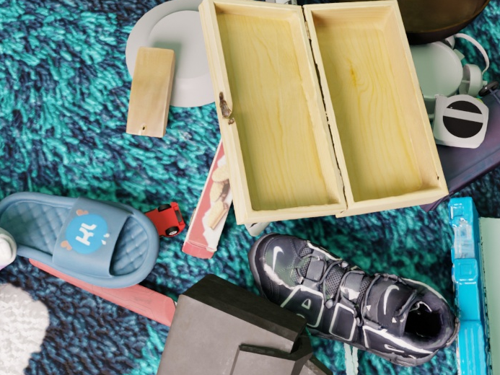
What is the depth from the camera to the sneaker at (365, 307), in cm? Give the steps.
Opposite edges: (249, 262), (455, 339)
Physical size parallel to the image plane ≈ 24.0 cm
Size in pixels = √((455 − 249)² + (339 − 262)²) = 220 px
Focal length ≈ 660 px
Distance from the camera = focal length × physical size / size in pixels = 660 × 24.0 / 220 = 72.0 cm
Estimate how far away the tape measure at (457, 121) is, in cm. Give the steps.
Opposite edges: (433, 121), (488, 121)
Physical size parallel to the image plane ≈ 6.6 cm
Size in pixels = 488 − 433 = 55 px
Distance from the camera = focal length × physical size / size in pixels = 660 × 6.6 / 55 = 79.2 cm
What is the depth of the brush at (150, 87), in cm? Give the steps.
Opposite edges: (157, 47), (145, 135)
Physical size parallel to the image plane ≈ 11.7 cm
Size in pixels = √((157 − 145)² + (135 − 47)²) = 89 px
Distance from the camera = focal length × physical size / size in pixels = 660 × 11.7 / 89 = 86.8 cm
